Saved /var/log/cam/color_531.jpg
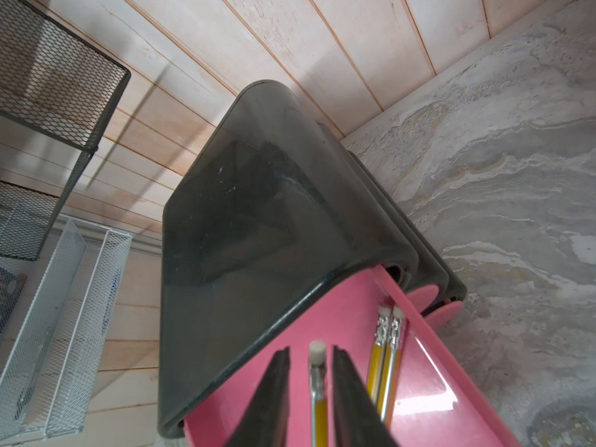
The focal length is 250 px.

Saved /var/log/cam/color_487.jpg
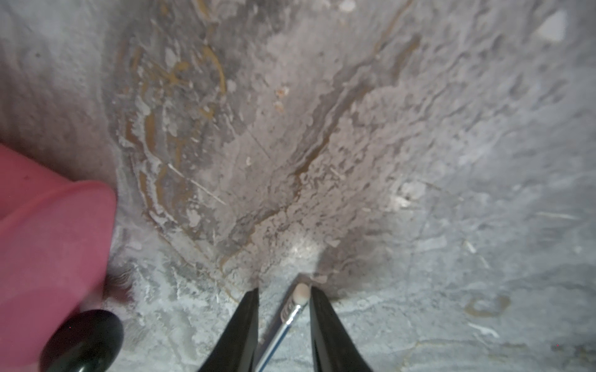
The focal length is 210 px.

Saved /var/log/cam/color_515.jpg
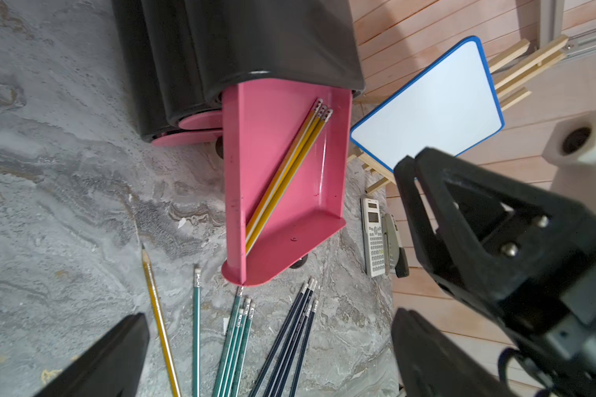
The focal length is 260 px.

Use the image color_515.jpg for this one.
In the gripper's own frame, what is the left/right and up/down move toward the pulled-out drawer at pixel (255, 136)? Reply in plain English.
Just 0.013 m to the left and 0.009 m up.
